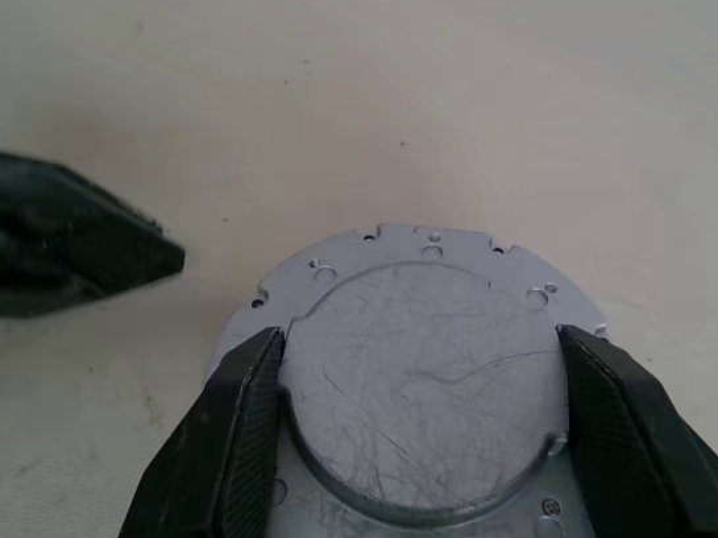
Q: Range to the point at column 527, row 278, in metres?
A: roughly 0.112 metres
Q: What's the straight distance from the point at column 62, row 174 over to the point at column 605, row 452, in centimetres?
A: roughly 11.4 centimetres
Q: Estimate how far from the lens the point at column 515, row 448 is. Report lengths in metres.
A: roughly 0.086 metres
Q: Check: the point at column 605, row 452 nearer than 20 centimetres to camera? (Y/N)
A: Y
